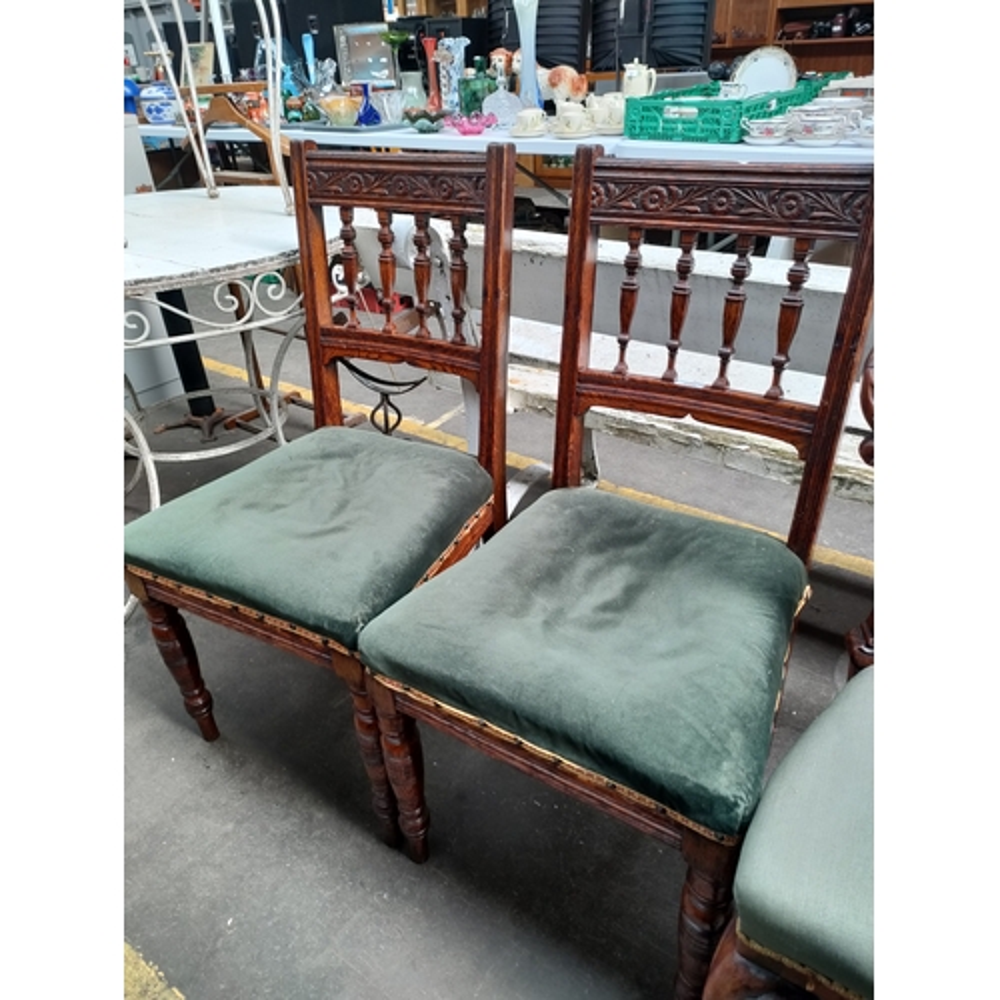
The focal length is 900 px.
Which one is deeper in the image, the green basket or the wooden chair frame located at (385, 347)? The green basket
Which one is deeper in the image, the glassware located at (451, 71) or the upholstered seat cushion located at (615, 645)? The glassware
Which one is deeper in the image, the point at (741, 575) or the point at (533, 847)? The point at (533, 847)
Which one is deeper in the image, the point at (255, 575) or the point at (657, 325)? The point at (657, 325)
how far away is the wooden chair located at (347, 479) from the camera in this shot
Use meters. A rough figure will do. 1.4 m
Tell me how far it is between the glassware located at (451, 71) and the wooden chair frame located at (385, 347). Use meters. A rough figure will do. 1.6 m
